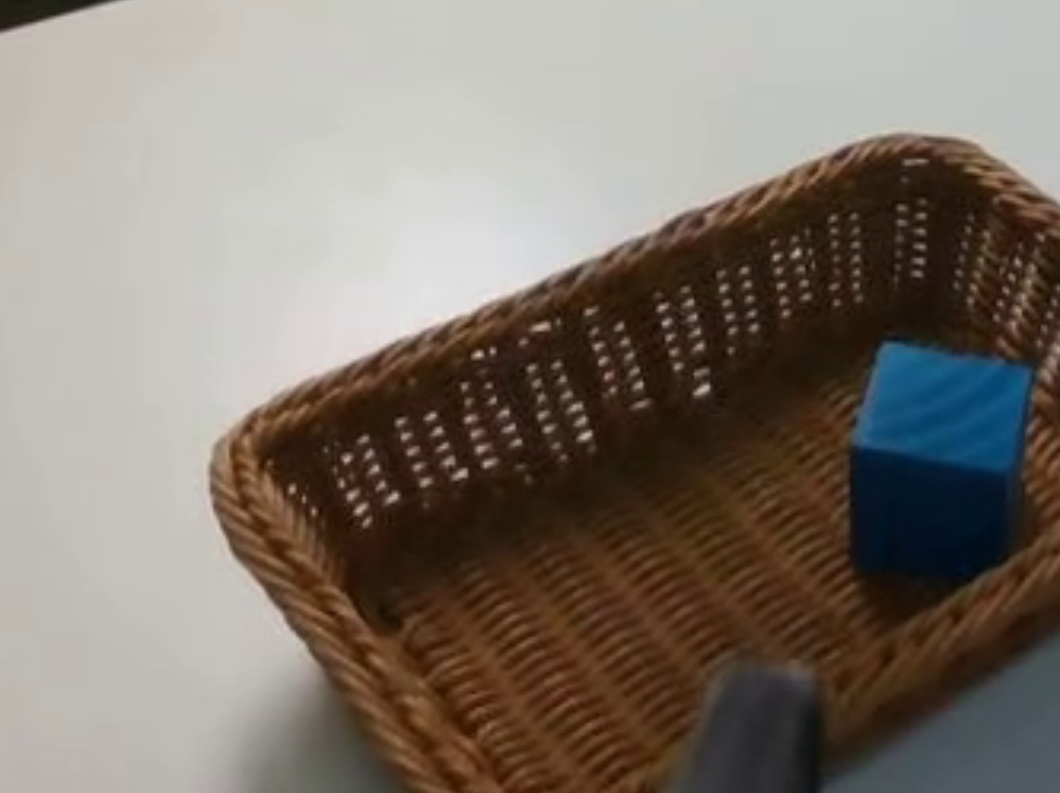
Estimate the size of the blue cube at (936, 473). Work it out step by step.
Real size: about 7.1 cm
Edge pixels: (927, 578), (947, 353)
Size in pixels = sqrt((947 - 927)^2 + (578 - 353)^2) = 226 px
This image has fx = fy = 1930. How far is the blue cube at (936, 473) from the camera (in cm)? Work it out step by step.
Distance = focal length * real size / size in pixels = 1930 * 7.1 / 226 = 60.6 cm
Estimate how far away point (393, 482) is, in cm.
61.5
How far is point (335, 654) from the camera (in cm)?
50.7
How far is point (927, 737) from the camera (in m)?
0.577
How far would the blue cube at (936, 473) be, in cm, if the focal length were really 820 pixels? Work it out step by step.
Distance = focal length * real size / size in pixels = 820 * 7.1 / 226 = 25.8 cm
